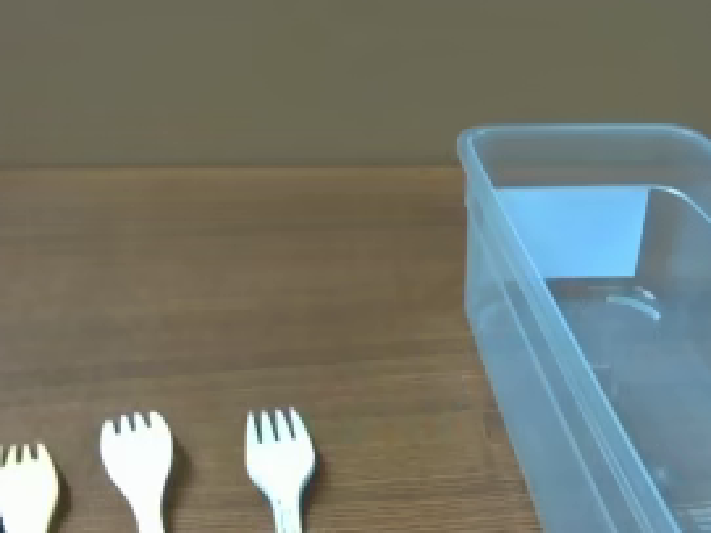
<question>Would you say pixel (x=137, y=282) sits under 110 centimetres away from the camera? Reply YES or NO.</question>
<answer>YES</answer>
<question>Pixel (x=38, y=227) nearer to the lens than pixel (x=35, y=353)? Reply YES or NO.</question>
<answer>NO</answer>
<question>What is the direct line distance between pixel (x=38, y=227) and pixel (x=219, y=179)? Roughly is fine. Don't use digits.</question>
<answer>thirteen centimetres</answer>
